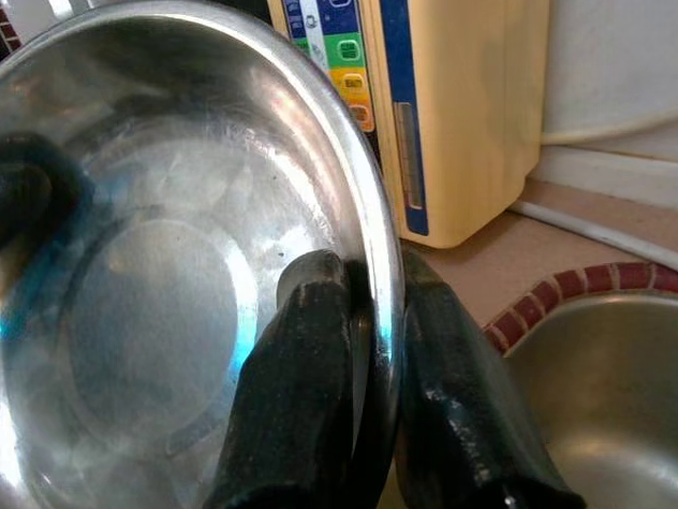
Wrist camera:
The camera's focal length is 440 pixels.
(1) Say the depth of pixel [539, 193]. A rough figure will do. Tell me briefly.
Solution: Depth: 14 in.
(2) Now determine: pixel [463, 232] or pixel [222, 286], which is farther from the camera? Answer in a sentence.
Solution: Pixel [463, 232] is further away.
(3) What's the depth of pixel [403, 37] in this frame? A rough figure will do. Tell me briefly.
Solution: Depth: 9 in.
